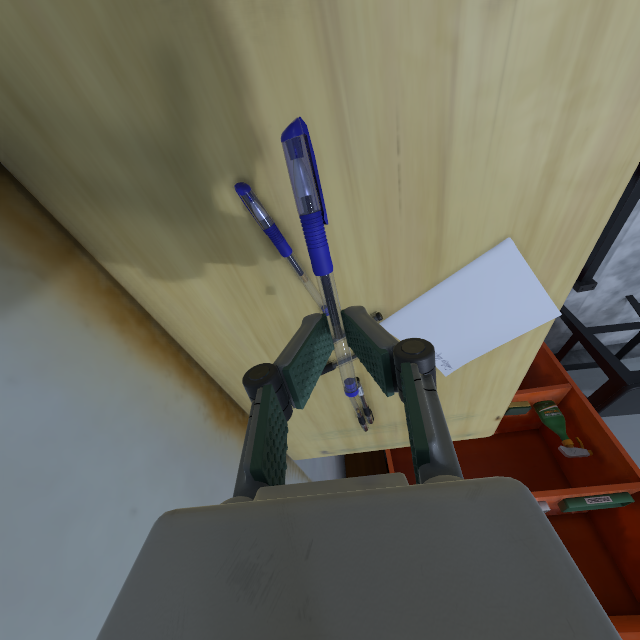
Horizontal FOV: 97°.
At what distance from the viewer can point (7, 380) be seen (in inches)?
7.13

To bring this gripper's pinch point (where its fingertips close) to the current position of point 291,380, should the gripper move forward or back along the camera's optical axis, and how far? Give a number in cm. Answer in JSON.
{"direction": "back", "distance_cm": 3.5}

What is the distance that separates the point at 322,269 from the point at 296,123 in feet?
0.201

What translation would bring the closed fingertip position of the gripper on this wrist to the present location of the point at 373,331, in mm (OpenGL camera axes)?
(15, 4, 28)

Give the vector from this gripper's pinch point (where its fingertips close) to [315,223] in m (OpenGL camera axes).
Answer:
(-0.012, 0.054, 0.027)

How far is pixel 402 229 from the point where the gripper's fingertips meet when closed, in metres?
0.135

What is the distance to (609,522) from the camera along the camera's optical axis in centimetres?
108.1

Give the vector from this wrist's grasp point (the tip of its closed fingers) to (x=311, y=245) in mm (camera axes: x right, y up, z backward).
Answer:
(-14, 45, 22)

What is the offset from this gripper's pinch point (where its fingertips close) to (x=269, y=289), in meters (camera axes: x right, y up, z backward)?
(-0.061, 0.040, -0.127)

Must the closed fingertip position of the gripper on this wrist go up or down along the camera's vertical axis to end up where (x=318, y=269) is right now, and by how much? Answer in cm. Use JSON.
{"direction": "up", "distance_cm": 3.4}

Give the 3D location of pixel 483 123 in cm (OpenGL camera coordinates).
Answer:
(10.9, 13.1, -18.8)

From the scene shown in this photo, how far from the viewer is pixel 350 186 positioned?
21.4 cm

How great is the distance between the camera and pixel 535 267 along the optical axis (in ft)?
0.909

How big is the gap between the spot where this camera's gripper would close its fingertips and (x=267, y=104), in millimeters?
151

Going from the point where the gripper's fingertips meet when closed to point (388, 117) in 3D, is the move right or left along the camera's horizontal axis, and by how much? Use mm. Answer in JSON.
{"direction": "right", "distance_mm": 35}

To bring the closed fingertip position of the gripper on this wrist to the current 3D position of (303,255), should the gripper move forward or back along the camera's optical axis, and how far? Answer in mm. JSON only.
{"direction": "forward", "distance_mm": 99}

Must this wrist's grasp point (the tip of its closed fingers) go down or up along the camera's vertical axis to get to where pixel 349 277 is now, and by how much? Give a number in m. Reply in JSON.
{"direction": "up", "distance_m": 0.051}

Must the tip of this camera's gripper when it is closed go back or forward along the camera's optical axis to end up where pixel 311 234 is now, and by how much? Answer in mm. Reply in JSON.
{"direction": "back", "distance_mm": 25}
